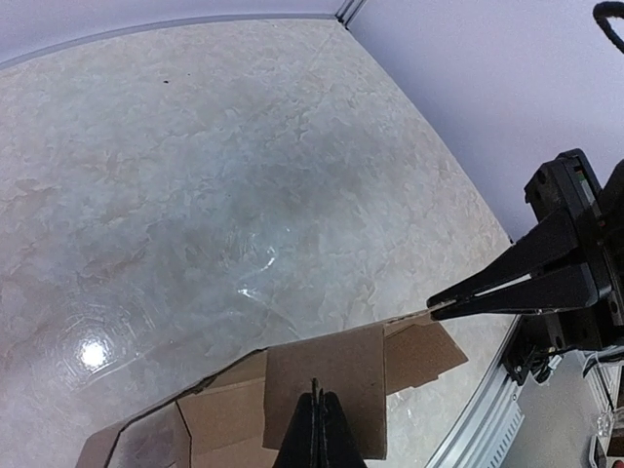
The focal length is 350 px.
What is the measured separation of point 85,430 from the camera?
210mm

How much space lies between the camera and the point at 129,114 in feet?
1.143

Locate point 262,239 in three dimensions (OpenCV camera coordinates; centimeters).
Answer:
(-5.4, 0.5, 36.6)

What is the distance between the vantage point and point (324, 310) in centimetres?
36.5

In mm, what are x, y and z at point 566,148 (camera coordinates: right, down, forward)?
(478, -162, 513)

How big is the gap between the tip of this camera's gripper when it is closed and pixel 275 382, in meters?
0.025

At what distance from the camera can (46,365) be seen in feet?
0.708

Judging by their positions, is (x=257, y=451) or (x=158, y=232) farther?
(x=158, y=232)

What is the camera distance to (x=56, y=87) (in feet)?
1.022

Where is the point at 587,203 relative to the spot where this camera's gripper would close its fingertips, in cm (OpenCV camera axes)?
(12.8, -6.6, 3.2)

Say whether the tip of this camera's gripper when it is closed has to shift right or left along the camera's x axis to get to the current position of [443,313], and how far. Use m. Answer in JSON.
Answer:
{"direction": "right", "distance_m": 0.060}

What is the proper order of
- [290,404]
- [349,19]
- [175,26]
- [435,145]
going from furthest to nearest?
1. [349,19]
2. [435,145]
3. [175,26]
4. [290,404]

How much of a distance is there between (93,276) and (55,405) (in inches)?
4.81

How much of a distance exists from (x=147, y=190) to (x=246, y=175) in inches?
4.56

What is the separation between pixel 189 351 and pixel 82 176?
0.679 ft

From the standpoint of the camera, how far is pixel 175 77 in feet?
1.315

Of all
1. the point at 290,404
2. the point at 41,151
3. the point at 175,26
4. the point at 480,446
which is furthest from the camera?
the point at 175,26

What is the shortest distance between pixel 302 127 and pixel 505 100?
0.420 metres

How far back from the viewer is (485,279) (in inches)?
5.60

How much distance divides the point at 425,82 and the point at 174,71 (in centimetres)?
52.7

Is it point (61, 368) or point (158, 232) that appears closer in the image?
point (61, 368)

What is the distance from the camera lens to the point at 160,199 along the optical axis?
329mm

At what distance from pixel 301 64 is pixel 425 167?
0.275 m

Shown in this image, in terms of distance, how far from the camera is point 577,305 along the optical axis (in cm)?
11.8

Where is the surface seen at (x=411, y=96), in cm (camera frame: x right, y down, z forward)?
(22.4, -31.5, 71.9)

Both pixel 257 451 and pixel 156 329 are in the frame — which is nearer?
pixel 257 451

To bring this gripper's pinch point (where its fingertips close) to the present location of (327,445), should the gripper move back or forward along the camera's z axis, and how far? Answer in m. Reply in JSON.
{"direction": "back", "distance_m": 0.029}
